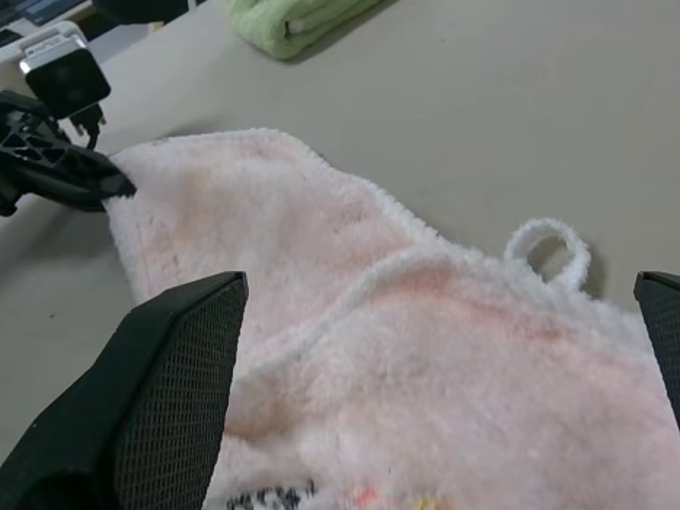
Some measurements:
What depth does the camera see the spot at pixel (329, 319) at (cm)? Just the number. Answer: 19.7
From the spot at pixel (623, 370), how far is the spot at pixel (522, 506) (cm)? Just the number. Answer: 4.6
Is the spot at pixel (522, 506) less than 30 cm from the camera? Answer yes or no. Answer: yes
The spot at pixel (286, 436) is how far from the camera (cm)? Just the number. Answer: 17.5
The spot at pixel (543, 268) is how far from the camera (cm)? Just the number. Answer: 19.4
